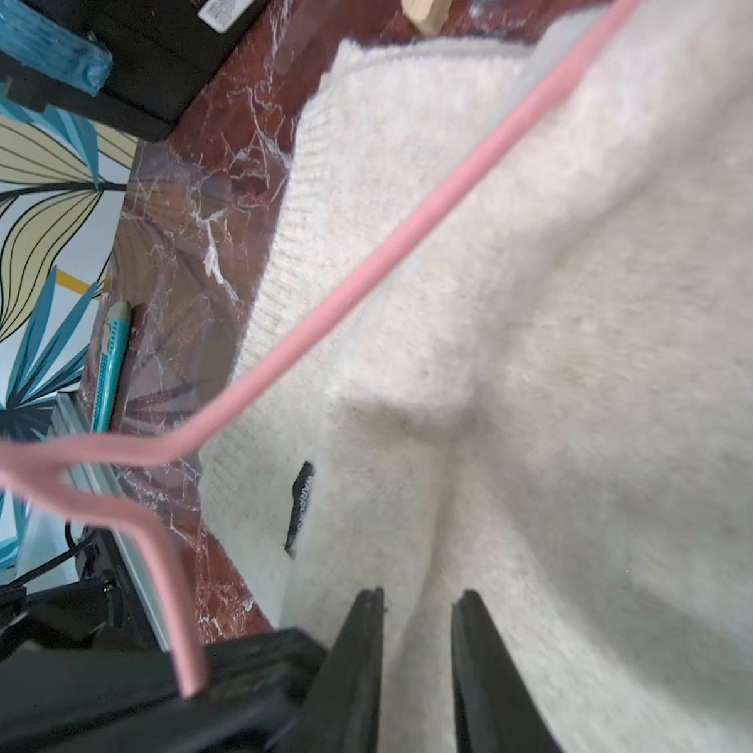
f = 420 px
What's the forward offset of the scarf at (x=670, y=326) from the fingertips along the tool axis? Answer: 1.6 in
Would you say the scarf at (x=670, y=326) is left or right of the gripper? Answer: right
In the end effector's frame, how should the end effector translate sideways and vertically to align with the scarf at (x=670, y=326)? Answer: right by 2.6 in / up by 1.9 in
